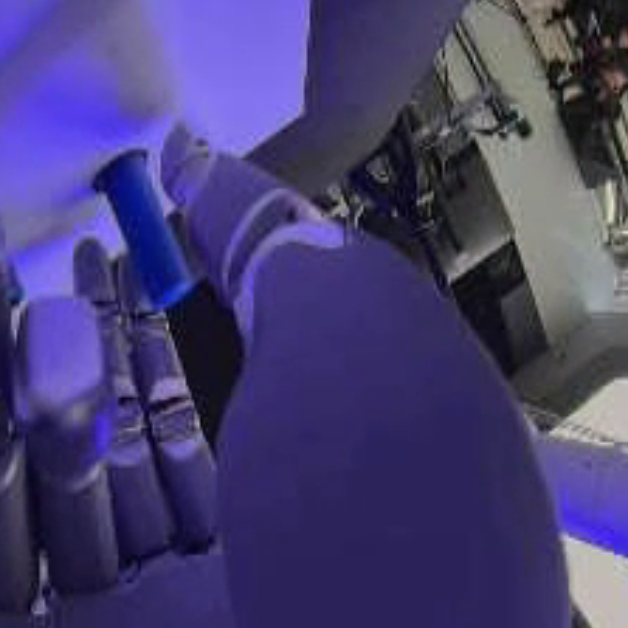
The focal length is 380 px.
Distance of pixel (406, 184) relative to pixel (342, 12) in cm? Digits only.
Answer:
47.4
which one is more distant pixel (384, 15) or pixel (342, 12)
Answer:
pixel (384, 15)
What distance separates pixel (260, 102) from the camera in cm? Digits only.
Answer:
17.1
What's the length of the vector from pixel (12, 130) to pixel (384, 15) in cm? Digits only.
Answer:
17.5
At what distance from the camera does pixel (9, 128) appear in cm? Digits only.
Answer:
6.7
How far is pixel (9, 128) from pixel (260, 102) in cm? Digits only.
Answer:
12.3
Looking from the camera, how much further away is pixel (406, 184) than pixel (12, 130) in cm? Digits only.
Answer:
52.9
